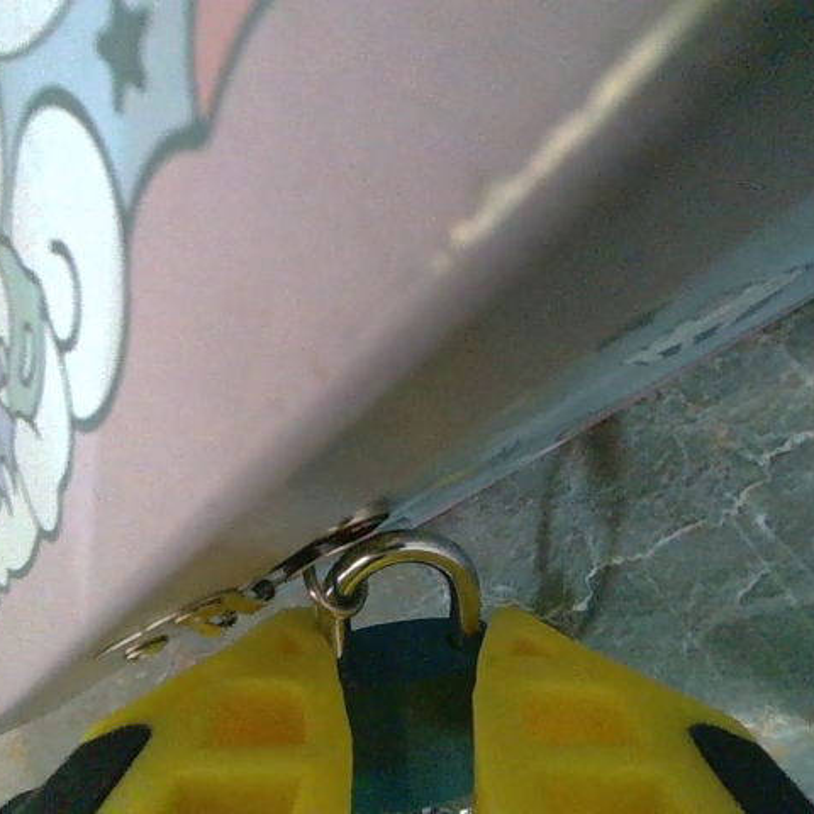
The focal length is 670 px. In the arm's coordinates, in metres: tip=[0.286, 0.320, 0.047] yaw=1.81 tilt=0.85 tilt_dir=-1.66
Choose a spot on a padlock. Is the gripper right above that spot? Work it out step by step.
Padlock: at (404, 721)
Going straight down, the gripper lands at: (547, 582)
Gap right in the picture ≈ 0.019 m, ignoring height (the point only appears left of the landing spot because of the viewpoint)
Gap up in the picture ≈ 0.010 m, ignoring height (the point only appears below the landing spot because of the viewpoint)
Picture right, in the arm's axes = (cos(yaw), sin(yaw)) = (cos(1.81), sin(1.81)) = (-0.237, 0.972)
Picture up, in the arm's axes = (-sin(yaw), cos(yaw)) = (-0.972, -0.237)
Move = gap right × picture right + gap up × picture up = 0.019 × (-0.237, 0.972) + 0.010 × (-0.972, -0.237) = (-0.014, 0.016) m
Target = tip + move = (0.286, 0.320) + (-0.014, 0.016) = (0.272, 0.336) m
Distance to move = √((-0.014)² + 0.016²) = 0.021 m
Lined up (within 0.02 m)? 0.021 ≥ 0.02, so no
